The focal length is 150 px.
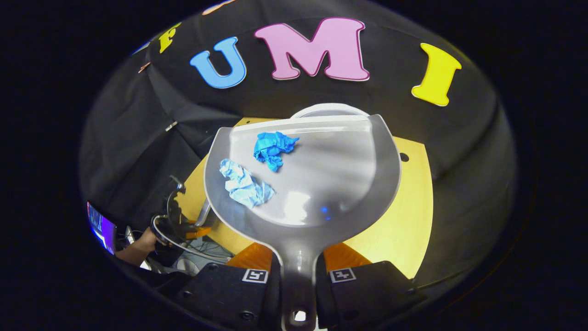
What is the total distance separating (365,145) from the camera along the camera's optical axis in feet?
0.528

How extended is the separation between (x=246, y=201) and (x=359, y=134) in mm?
160

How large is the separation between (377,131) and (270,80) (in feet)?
1.622

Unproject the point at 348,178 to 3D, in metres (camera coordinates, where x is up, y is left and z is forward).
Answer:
(-0.012, -0.059, 0.155)

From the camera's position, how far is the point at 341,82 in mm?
405

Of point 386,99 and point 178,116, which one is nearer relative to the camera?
point 386,99

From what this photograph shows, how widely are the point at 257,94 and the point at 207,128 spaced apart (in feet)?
1.532

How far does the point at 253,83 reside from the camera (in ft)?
1.594

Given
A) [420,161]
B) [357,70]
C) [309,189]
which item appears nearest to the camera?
[309,189]

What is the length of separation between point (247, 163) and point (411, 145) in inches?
30.62

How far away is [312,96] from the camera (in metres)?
0.516

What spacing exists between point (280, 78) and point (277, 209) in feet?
1.716

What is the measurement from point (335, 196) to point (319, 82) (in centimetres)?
47.6

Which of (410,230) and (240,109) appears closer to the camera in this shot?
(410,230)

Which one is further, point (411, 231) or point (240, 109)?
point (240, 109)

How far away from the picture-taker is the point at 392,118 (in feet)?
1.635

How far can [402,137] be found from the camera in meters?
0.589

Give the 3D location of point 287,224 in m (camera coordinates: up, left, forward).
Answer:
(-0.066, 0.007, 0.144)

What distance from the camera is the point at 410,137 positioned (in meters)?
0.563

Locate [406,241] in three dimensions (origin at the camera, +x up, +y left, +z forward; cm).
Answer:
(-27.9, -38.3, 33.2)

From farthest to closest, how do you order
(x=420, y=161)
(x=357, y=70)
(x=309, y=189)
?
(x=420, y=161) > (x=357, y=70) > (x=309, y=189)

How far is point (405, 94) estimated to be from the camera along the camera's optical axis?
13.67 inches

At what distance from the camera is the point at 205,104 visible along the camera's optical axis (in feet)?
2.125
